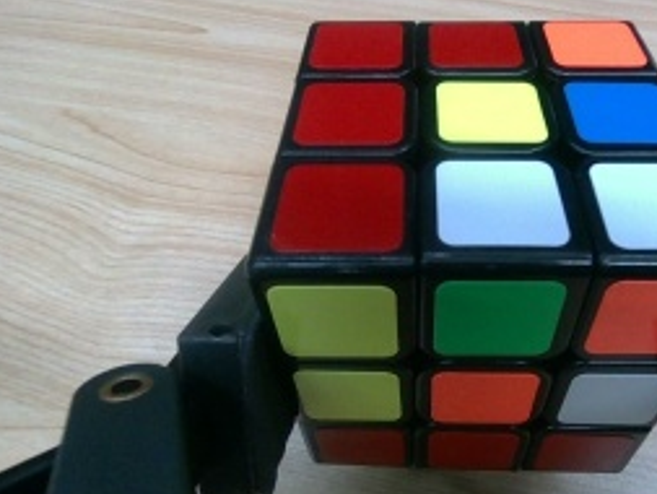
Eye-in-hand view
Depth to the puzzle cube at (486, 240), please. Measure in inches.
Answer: ~2.2 in.
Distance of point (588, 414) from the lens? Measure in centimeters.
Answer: ~7.6 cm.
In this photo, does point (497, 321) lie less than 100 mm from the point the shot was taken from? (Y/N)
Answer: Y.
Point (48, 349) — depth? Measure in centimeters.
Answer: ~14.8 cm.
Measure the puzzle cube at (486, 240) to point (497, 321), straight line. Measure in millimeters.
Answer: ~12 mm.
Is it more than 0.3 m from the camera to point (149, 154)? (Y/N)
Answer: N.
